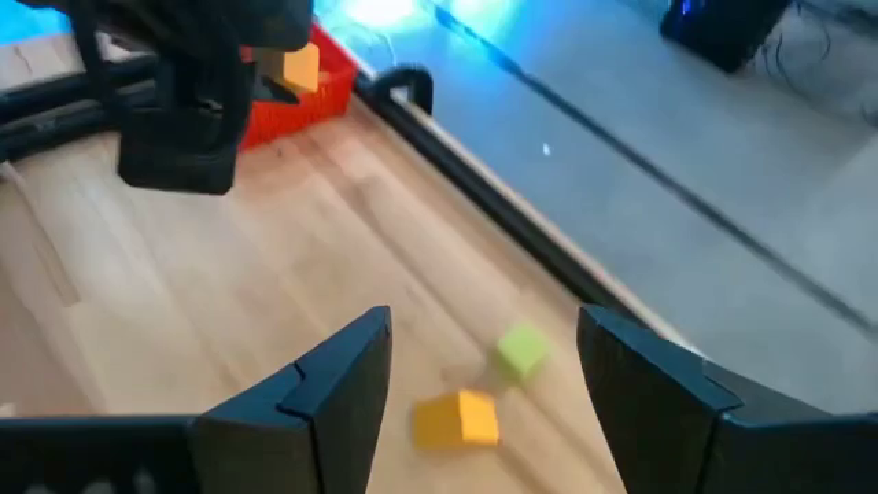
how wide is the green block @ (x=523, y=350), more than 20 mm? yes
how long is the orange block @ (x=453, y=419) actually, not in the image 57 mm
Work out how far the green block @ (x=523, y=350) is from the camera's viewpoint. 317 mm
